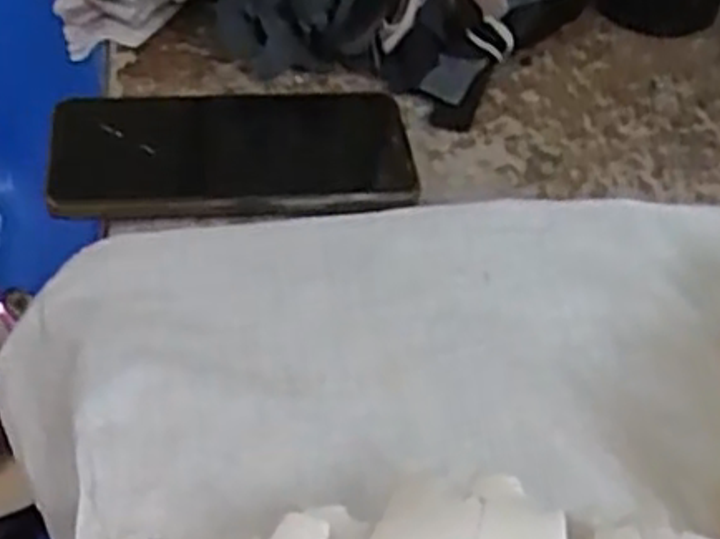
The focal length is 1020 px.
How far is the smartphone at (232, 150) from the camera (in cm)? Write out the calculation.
Edges: (46, 160), (413, 152)
Real span across the line of sight ≈ 16.9 cm
Apparent span = √((413 - 46)² + (160 - 152)²) = 367 px
Distance = focal length × real span / apparent span = 1020 × 16.9 / 367 = 47.0 cm
